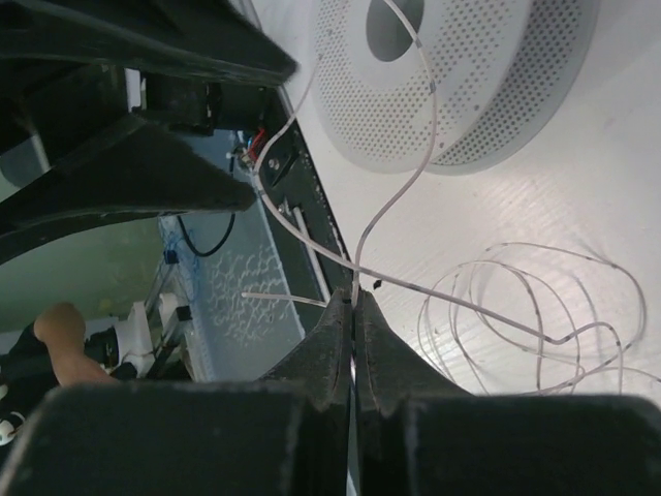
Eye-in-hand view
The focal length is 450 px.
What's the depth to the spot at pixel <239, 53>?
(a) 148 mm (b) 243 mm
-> (a)
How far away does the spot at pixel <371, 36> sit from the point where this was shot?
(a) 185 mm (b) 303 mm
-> (b)
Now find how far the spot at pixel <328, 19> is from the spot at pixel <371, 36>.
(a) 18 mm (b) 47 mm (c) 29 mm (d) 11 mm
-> (b)
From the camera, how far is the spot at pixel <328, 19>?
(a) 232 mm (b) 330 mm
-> (b)
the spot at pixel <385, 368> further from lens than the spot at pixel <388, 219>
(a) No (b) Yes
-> (a)
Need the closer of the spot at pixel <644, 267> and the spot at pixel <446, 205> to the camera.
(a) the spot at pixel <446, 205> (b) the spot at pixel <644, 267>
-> (b)
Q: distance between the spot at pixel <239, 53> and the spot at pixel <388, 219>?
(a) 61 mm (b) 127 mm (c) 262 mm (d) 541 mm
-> (c)
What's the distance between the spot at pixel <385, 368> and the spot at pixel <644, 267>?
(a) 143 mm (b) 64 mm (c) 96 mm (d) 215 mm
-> (d)
